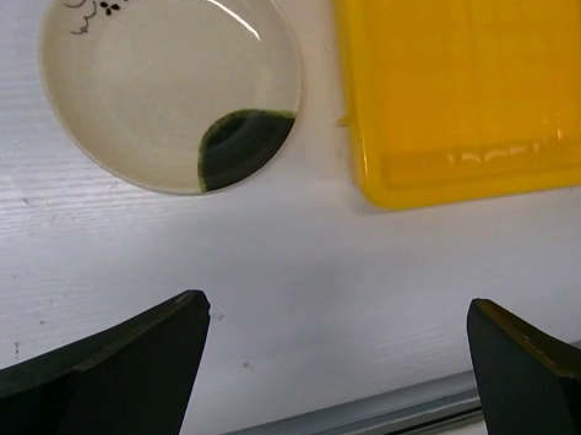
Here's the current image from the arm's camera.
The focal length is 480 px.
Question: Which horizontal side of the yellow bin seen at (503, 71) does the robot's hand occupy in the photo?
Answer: left

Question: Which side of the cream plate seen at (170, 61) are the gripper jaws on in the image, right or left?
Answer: right

